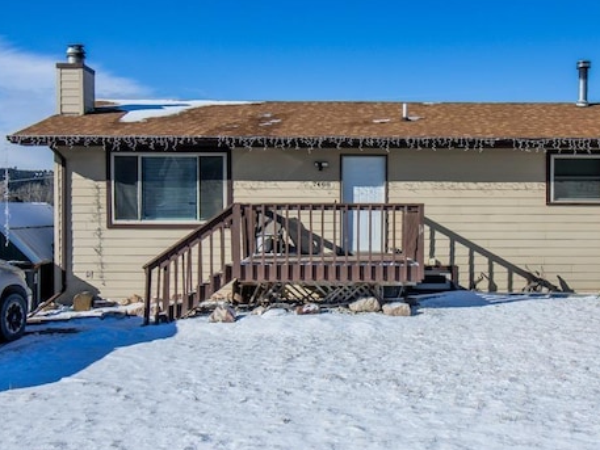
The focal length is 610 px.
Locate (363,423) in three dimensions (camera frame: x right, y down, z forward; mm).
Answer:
(466, 1466, 4458)

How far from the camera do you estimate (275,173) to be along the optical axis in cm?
1067

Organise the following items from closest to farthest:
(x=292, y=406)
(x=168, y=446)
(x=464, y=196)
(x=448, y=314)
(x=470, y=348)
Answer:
(x=168, y=446) < (x=292, y=406) < (x=470, y=348) < (x=448, y=314) < (x=464, y=196)

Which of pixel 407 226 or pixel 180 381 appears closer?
pixel 180 381

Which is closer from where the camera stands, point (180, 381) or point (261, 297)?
point (180, 381)

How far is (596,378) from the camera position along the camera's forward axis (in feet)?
17.7

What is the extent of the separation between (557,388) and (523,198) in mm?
5909

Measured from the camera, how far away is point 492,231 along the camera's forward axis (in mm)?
10482

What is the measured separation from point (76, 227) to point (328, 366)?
20.8 ft

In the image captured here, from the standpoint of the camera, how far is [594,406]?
4.63 meters

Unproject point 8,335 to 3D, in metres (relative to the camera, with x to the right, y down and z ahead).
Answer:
(-3.54, 1.35, 7.71)

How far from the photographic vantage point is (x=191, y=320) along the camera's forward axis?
8539 millimetres

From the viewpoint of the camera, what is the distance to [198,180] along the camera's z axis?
1067cm

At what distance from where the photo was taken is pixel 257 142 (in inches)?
399

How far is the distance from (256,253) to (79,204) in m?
3.66

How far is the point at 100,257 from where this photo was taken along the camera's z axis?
10.7m

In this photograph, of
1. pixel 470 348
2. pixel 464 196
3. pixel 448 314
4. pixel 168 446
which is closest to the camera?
pixel 168 446

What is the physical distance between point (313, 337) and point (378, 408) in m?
2.63

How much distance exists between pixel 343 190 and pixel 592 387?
611 centimetres

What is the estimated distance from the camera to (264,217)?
882 cm

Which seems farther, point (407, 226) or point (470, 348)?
point (407, 226)

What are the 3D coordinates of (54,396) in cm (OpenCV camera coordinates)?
(-207, 146, 530)

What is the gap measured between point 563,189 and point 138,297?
24.9ft
